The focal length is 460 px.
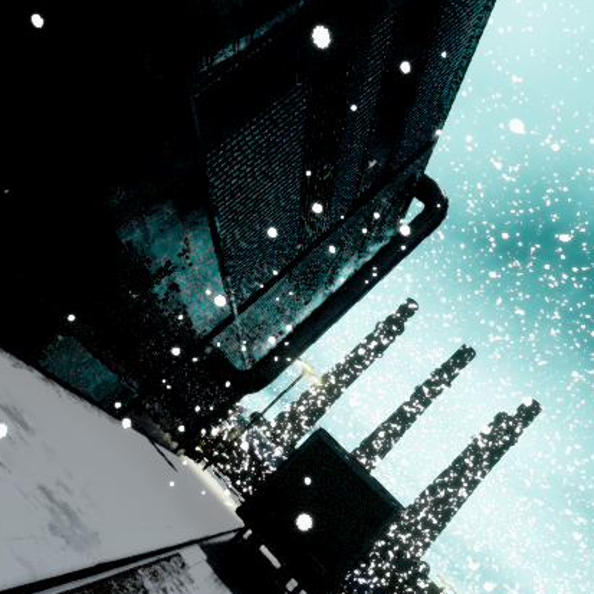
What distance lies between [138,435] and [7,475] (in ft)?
37.5

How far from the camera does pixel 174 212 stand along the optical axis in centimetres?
939

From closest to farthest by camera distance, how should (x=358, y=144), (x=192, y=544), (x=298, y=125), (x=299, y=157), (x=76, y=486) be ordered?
(x=76, y=486), (x=192, y=544), (x=298, y=125), (x=299, y=157), (x=358, y=144)

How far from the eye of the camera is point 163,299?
36.7 feet

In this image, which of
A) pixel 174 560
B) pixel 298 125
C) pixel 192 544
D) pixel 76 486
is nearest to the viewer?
pixel 76 486

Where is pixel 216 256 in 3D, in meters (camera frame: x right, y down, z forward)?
(-2.10, -0.98, 11.85)

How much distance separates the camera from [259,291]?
50.7ft

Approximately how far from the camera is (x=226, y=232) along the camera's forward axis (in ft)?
37.6

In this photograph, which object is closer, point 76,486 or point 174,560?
point 76,486

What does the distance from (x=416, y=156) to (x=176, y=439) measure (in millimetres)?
15098

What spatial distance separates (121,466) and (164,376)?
5834 millimetres

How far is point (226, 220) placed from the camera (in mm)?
11128

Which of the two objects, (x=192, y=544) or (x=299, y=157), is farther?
(x=299, y=157)

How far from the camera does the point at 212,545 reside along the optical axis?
11.1 meters

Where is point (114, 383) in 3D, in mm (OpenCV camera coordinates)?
(-5026, 2368, 11998)

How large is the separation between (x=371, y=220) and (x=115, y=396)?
1242 cm

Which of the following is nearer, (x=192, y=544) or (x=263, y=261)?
(x=192, y=544)

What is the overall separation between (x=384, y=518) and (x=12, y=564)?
887 cm

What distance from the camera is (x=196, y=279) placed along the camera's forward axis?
38.8ft

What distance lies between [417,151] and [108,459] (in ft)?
50.3

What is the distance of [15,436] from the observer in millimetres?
4745

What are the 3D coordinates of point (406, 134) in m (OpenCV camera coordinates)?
(3.46, -5.17, 16.32)

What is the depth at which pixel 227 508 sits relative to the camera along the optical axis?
22029mm
